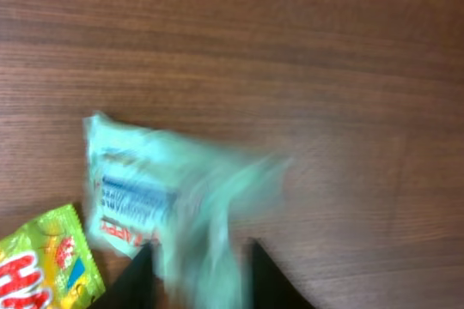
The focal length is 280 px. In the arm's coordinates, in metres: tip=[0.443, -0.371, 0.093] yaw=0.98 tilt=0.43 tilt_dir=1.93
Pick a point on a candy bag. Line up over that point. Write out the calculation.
Candy bag: at (32, 271)
Where the gripper would land: (167, 187)
Offset right in the picture ≈ -0.082 m
Offset up in the picture ≈ -0.044 m
Picture right, in the arm's axes = (cos(yaw), sin(yaw)) = (cos(0.98), sin(0.98)) = (0.557, 0.830)
Picture up, in the arm's axes = (-sin(yaw), cos(yaw)) = (-0.830, 0.557)
Move = offset right * picture right + offset up * picture up = -0.082 * (0.557, 0.830) + (-0.044) * (-0.830, 0.557) = (-0.009, -0.093) m
Goal = tip + move = (0.443, -0.371) + (-0.009, -0.093) = (0.434, -0.464) m
Distance to move = sqrt((-0.009)^2 + (-0.093)^2) = 0.093 m
Lined up already (within 0.02 m)? 0.093 >= 0.02, so no
